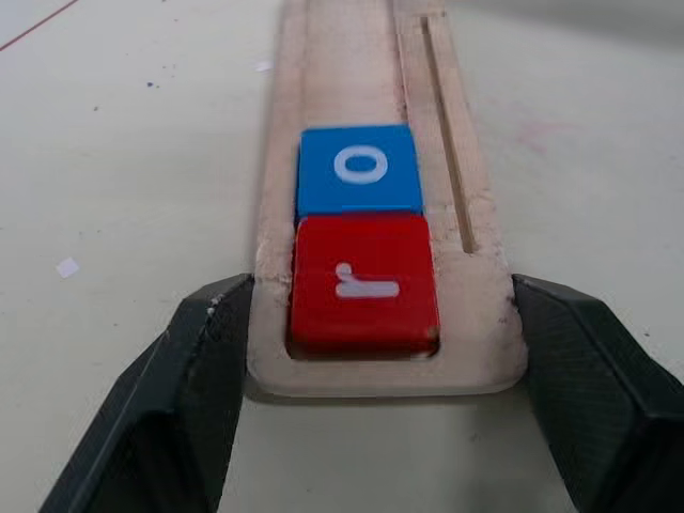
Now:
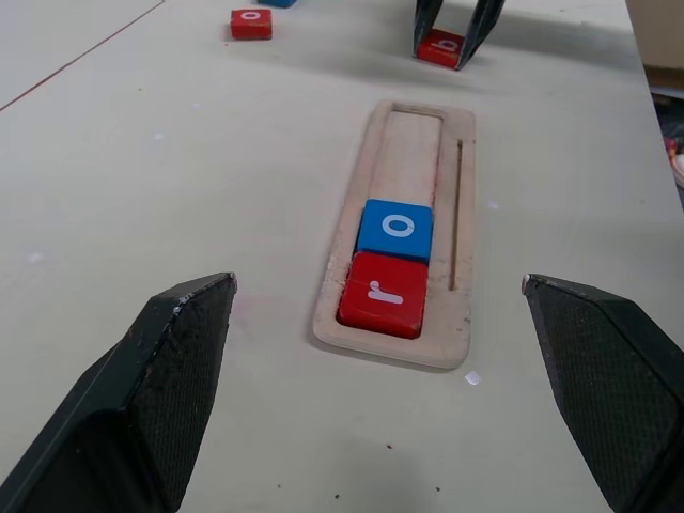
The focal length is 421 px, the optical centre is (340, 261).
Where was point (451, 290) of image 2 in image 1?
moved
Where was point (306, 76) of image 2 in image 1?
out of view
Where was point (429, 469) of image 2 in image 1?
out of view
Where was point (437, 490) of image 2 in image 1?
out of view
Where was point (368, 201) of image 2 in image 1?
moved
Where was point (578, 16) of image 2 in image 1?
out of view
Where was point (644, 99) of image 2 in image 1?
out of view
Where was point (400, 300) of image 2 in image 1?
moved
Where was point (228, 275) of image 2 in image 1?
on the gripper
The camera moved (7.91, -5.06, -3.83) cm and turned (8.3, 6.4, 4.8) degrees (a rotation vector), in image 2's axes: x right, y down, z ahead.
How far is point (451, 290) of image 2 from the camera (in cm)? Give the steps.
In image 1: it moved, so can't triangulate
Estimated depth: about 17.3 cm
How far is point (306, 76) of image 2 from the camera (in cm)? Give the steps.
In image 1: out of view, so can't triangulate
Estimated depth: about 27.6 cm
